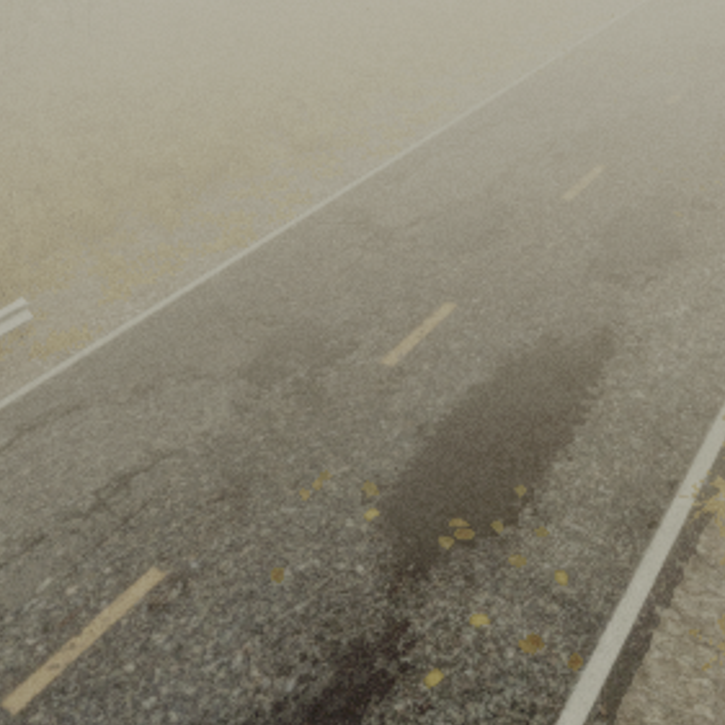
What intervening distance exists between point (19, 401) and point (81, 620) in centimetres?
377

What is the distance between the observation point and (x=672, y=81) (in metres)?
17.3

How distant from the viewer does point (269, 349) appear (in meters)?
10.1

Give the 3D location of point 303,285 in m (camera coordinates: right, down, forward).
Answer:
(-0.77, -1.02, 11.40)

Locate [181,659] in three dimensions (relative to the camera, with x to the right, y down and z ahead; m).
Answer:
(-1.39, 2.33, 6.44)

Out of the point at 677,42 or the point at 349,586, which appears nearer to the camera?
the point at 349,586

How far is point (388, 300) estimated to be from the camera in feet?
35.3

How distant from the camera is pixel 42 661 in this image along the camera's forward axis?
6565 millimetres

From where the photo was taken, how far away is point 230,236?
1300 cm

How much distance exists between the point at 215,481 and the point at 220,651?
2.03 metres

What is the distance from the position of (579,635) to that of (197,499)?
12.4 ft

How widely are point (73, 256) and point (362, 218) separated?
14.8 feet

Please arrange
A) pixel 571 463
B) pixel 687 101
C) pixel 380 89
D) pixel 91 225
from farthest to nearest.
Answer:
pixel 380 89 → pixel 687 101 → pixel 91 225 → pixel 571 463

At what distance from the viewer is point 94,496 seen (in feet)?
26.8

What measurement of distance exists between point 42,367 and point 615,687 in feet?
25.8

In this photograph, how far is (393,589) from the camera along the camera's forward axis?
6.82 metres

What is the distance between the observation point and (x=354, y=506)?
25.1 feet

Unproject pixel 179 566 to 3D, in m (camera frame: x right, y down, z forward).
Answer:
(-1.57, 1.79, 7.25)

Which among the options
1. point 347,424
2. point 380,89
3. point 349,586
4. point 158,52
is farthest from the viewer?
point 158,52

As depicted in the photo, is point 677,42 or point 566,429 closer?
point 566,429

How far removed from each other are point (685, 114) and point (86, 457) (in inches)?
497

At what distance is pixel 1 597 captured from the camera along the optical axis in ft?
23.6

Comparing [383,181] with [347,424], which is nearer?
[347,424]
